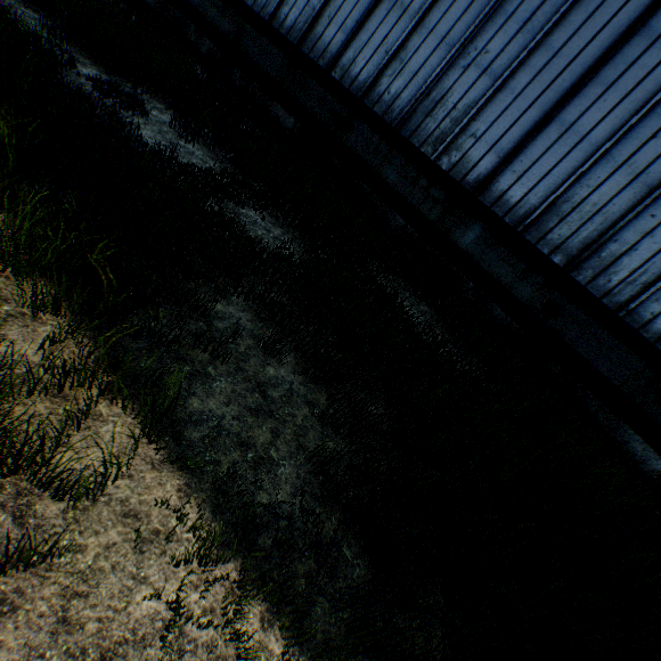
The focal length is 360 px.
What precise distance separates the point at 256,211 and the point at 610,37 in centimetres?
882

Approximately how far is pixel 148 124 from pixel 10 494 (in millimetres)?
6714

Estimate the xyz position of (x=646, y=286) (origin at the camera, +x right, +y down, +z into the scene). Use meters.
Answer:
(6.88, -0.95, 8.07)

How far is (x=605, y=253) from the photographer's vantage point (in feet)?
27.3

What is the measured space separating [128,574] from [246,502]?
0.83m

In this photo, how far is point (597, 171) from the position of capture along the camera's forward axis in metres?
8.34

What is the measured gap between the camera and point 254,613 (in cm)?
235

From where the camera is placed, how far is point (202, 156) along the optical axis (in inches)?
276

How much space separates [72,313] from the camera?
2940 millimetres

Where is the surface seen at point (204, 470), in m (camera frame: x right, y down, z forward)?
(-0.98, 1.09, 2.81)

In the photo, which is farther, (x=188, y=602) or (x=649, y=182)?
(x=649, y=182)

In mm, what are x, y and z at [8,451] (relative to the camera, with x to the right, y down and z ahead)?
(-1864, 703, 2075)

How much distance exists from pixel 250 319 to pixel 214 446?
1.77m

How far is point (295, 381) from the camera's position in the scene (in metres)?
4.11

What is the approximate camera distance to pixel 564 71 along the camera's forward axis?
8521 mm

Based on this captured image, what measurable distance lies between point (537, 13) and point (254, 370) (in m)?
10.9

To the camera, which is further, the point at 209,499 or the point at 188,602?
the point at 209,499

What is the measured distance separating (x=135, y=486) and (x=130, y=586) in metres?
0.59

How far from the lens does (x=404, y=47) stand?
9.92 meters

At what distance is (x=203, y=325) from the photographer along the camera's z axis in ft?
12.8

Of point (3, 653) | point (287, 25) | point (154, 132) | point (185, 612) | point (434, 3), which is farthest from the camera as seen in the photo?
point (287, 25)

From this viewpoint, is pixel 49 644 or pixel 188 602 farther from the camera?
pixel 188 602

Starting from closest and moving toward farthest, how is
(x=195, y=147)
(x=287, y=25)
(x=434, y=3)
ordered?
(x=195, y=147) → (x=434, y=3) → (x=287, y=25)
